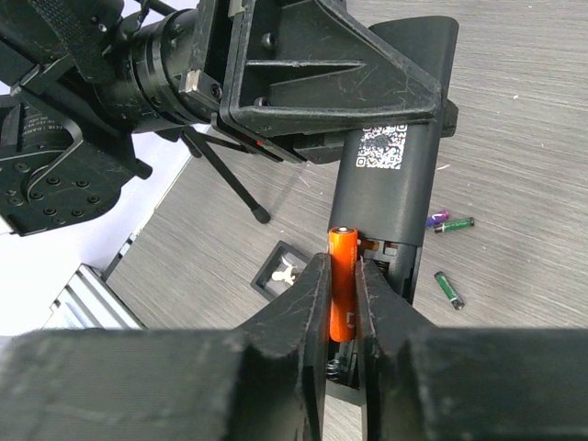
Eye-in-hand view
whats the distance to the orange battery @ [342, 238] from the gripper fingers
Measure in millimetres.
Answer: 18 millimetres
